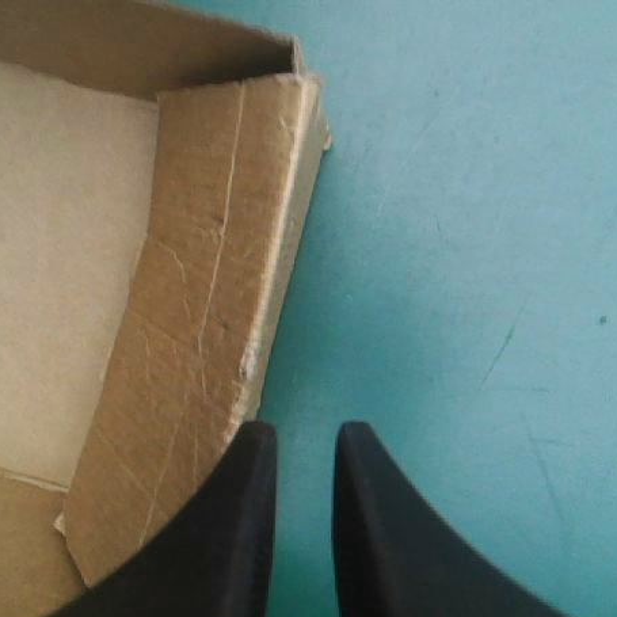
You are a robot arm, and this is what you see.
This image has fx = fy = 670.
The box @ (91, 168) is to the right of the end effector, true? No.
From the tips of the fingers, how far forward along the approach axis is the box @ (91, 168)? 18.5 centimeters.
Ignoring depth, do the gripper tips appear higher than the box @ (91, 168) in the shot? No.
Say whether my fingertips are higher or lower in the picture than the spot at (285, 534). Higher.
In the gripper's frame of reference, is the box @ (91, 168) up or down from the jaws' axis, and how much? Up by 2.2 centimeters.
